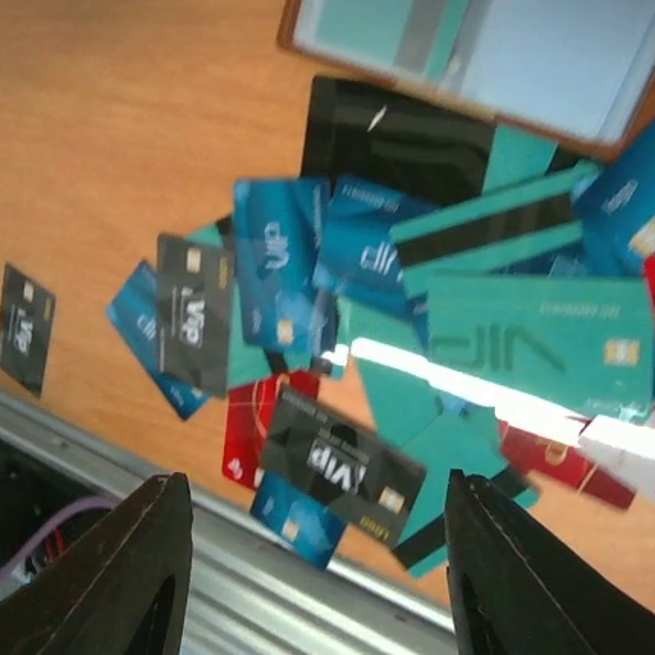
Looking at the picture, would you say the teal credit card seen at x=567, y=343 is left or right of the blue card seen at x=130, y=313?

Right.

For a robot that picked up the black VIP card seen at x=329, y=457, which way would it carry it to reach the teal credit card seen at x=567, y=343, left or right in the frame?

Right.

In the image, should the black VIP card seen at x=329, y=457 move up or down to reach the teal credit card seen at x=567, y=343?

Up.

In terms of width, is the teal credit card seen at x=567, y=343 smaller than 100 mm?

Yes.

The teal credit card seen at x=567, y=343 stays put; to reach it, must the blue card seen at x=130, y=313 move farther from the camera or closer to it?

Closer.

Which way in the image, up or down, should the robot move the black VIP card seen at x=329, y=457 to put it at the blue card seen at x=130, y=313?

Up.

